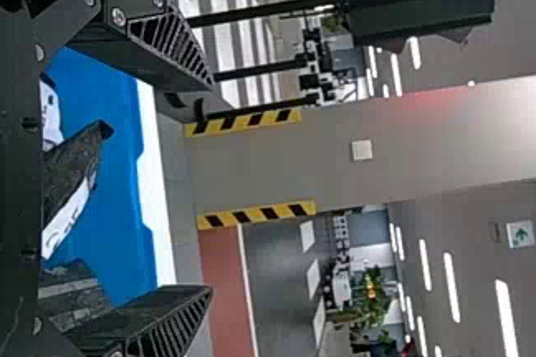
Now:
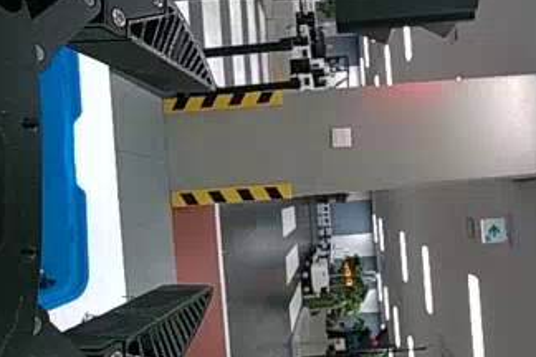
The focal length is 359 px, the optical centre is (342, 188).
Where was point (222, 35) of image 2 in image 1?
[234, 58]
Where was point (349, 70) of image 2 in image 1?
[357, 81]
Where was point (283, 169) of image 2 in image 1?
[304, 186]
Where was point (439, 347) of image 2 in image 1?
[469, 356]
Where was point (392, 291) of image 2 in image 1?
[415, 301]
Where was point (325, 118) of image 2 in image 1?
[343, 132]
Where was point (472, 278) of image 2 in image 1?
[499, 283]
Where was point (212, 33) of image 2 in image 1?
[225, 57]
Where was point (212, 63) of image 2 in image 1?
[226, 85]
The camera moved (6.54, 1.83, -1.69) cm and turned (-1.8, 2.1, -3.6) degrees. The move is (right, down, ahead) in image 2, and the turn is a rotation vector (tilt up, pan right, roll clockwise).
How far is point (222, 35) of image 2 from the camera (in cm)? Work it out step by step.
Same point in image 1: (234, 58)
Lens distortion: small
Corrected for the turn = (234, 58) rotated by (1.8, -2.1, 3.6) degrees = (227, 36)
Parallax in x = 227 - 222 = 5 px, too small to triangulate
Estimated depth ≈ 400.2 cm
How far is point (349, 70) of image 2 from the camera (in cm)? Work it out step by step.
Same point in image 1: (357, 81)
Lens distortion: small
Corrected for the turn = (357, 81) rotated by (1.8, -2.1, 3.6) degrees = (351, 69)
Parallax in x = 351 - 349 = 2 px, too small to triangulate
Estimated depth ≈ 882.4 cm
